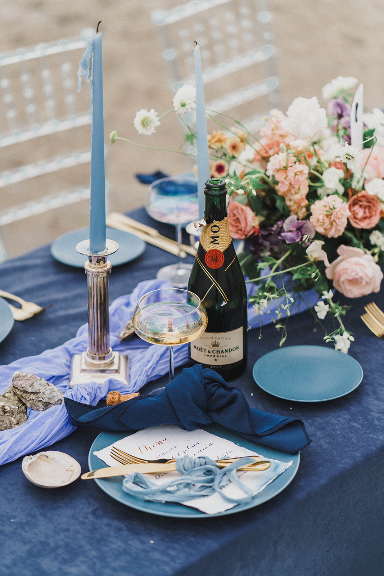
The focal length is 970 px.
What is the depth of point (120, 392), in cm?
137.8
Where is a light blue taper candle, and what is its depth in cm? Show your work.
Location: (98, 155)
Endpoints: (98, 34), (98, 250)
Span in pixels = 250 - 34 = 216 px
Real span ≈ 28.4 cm
Distance from the camera = focal length · real span / span in pixels = 970 · 28.4 / 216 = 127.5 cm
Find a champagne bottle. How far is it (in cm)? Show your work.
Location: (219, 290)
Endpoints: (214, 178), (224, 378)
Span in pixels = √((224 - 214)² + (378 - 178)²) = 200 px
Real span ≈ 28.6 cm
Distance from the camera = focal length · real span / span in pixels = 970 · 28.6 / 200 = 138.7 cm
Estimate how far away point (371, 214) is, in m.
1.493
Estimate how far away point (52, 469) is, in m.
1.227
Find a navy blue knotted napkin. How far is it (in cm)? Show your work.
Location: (195, 412)
Endpoints: (64, 400), (303, 423)
Span in pixels = √((303 - 64)² + (423 - 400)²) = 240 px
Real span ≈ 31.3 cm
Distance from the camera = focal length · real span / span in pixels = 970 · 31.3 / 240 = 126.5 cm
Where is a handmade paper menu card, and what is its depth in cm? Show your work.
Location: (193, 449)
Endpoints: (95, 452), (273, 480)
Span in pixels = √((273 - 95)² + (480 - 452)²) = 180 px
Real span ≈ 23.0 cm
Distance from the camera = focal length · real span / span in pixels = 970 · 23.0 / 180 = 123.9 cm
